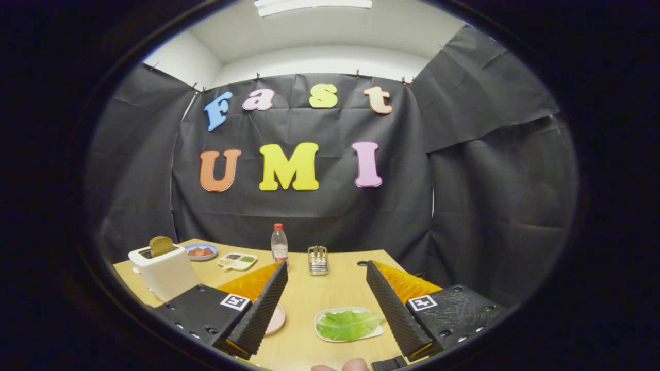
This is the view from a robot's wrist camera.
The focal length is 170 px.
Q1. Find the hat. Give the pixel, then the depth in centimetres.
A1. Not in view

Q2. From where this photo was taken, how far away is the table at 304,299?
A2. 38.2 centimeters

Q3. How far does the surface at 346,108 sit from the red cap at 278,226?
A3. 90.4 centimeters

Q4. I want to know how far the surface at 394,227 is from the camera.
A4. 94.5 centimeters

Q5. What distance is there between the surface at 227,131 and the surface at 436,161?
A5. 137.1 centimeters

Q6. whats closer to the camera the surface at 390,249 or the white divided dish
A6. The white divided dish

Q7. Find a small metal rack and give the pixel.
A7. 318,259

